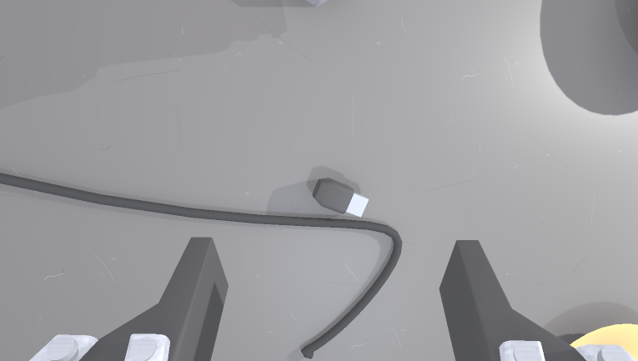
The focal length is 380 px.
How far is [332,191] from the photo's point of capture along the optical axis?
236 millimetres

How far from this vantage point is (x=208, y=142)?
0.764ft

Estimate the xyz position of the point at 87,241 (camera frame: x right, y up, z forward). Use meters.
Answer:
(-0.142, -0.037, 0.232)

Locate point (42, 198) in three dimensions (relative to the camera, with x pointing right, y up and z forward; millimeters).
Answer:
(-162, -11, 223)

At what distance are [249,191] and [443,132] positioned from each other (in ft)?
0.448

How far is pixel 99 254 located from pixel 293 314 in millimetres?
131

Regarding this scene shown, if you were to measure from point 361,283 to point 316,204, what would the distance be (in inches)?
2.71

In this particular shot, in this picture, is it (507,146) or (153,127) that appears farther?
(507,146)

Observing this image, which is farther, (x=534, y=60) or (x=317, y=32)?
(x=534, y=60)

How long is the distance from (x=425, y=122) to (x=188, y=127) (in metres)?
0.153

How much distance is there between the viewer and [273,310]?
0.865 ft

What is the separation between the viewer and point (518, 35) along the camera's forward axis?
0.253 meters

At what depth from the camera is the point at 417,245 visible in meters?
0.273

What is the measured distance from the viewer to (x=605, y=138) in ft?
0.927

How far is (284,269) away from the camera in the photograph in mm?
259

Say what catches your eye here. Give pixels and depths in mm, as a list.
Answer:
- plug (339,197): 237 mm

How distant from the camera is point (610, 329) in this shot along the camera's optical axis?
11.73 inches

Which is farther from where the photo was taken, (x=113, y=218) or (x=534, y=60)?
(x=534, y=60)
